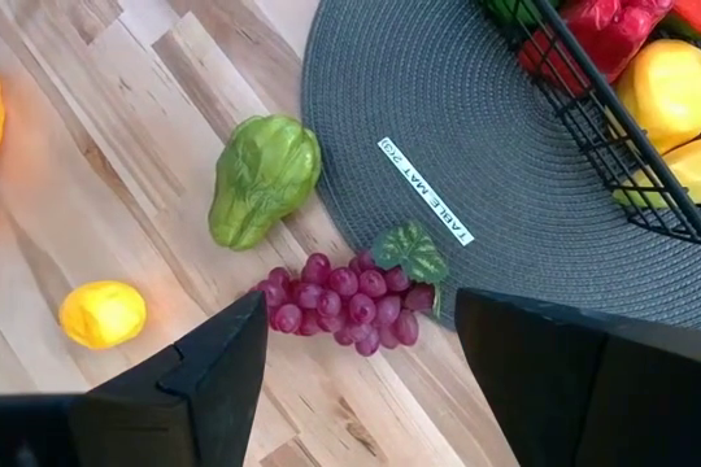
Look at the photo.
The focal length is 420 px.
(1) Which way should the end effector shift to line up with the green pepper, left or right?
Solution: left
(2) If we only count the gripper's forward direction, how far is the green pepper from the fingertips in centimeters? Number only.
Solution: 16.8
